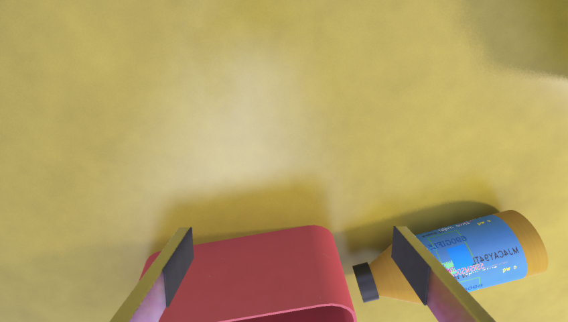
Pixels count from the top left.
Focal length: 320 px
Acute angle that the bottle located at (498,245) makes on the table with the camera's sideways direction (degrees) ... 17
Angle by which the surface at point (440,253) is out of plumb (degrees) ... 21
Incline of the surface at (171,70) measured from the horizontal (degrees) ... 0
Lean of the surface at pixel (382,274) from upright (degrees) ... 23
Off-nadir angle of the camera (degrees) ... 32
